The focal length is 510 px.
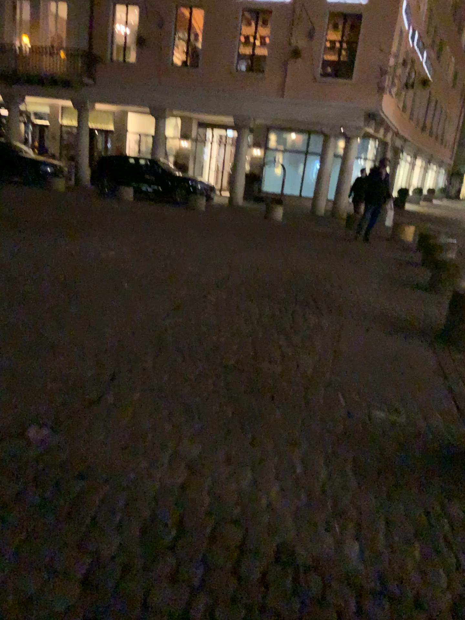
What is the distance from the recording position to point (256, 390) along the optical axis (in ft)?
9.18

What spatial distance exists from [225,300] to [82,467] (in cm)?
275

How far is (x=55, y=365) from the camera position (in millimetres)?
2725

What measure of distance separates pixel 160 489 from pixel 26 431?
643 millimetres

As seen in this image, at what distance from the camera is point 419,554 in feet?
5.53

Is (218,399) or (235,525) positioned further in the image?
(218,399)

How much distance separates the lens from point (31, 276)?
4324 mm

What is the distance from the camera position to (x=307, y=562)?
1589mm

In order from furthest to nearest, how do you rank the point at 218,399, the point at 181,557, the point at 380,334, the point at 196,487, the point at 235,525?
the point at 380,334
the point at 218,399
the point at 196,487
the point at 235,525
the point at 181,557

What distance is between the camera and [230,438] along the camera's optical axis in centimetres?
225

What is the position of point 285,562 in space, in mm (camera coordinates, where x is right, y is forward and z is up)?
(167, 1581, -796)

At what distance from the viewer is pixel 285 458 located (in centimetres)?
216

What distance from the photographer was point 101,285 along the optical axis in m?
4.34

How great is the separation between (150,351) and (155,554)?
1.68m

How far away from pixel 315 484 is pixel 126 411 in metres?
0.90

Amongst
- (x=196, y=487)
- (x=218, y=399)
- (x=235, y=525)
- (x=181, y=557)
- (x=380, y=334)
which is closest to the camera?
(x=181, y=557)

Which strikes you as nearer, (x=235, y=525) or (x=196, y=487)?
(x=235, y=525)

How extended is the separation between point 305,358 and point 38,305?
1900 millimetres

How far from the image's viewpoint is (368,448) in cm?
233

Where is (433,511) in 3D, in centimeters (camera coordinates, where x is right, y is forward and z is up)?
(76, 193, -78)

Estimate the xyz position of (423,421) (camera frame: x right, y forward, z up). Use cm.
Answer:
(101, 270, -62)

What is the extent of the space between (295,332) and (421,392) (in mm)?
1118
